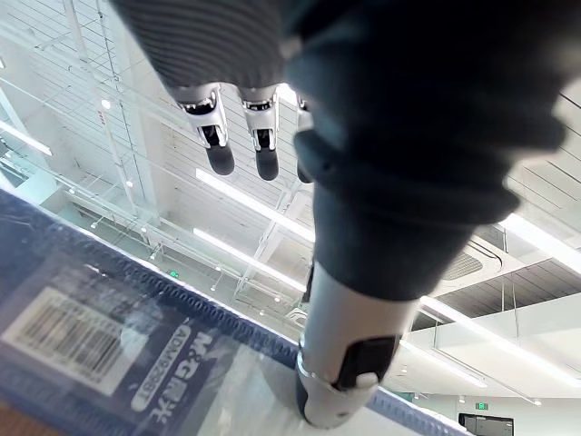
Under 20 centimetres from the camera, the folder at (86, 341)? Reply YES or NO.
YES

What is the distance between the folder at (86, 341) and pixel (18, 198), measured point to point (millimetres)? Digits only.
67

